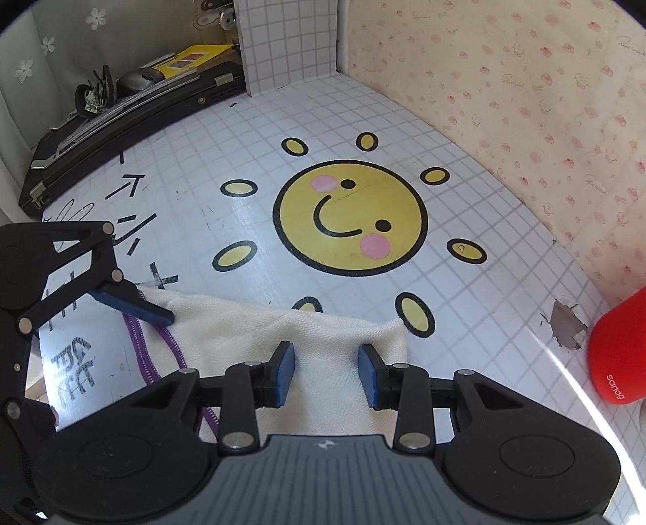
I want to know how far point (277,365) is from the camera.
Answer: 0.108 metres
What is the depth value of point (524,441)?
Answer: 0.046 metres
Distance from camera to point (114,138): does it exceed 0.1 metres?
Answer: Yes
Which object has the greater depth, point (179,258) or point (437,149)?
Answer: Point (437,149)
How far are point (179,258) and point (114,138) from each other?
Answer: 0.206 metres
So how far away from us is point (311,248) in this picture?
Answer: 0.207 metres
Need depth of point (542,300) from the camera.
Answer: 0.188 metres
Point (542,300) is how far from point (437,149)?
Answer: 0.175 metres
